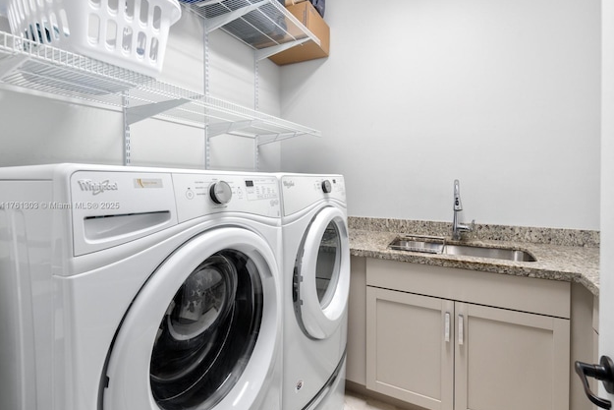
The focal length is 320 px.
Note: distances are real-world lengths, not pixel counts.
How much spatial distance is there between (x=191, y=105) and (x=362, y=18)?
1.49 m

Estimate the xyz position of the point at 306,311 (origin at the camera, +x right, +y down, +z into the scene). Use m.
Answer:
(0.00, 0.40, 1.20)

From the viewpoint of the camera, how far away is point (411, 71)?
2105 millimetres

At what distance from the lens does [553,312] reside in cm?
130

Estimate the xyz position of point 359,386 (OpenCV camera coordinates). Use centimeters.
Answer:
(30, 104, 183)

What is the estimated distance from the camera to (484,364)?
1439mm

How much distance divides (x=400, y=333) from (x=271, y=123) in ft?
4.16

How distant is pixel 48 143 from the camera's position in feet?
3.77

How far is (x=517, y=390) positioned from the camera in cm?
139

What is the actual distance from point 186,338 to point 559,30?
7.60 feet

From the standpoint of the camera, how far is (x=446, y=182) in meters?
2.03

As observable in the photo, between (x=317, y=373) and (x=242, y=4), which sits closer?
(x=317, y=373)

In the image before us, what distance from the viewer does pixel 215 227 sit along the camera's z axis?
83 cm

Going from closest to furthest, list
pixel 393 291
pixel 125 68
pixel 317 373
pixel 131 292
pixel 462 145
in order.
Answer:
1. pixel 131 292
2. pixel 125 68
3. pixel 317 373
4. pixel 393 291
5. pixel 462 145

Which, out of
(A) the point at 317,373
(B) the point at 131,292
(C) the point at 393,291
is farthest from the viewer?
(C) the point at 393,291

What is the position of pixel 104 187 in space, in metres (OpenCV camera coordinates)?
(-0.38, -0.03, 0.60)

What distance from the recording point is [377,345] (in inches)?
67.0

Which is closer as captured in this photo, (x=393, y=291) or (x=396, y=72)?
(x=393, y=291)

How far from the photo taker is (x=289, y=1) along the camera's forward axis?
2.02 m

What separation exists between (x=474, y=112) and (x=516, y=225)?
0.72 metres

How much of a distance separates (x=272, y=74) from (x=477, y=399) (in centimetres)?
239

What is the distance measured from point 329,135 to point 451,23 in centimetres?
103

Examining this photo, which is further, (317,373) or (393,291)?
(393,291)
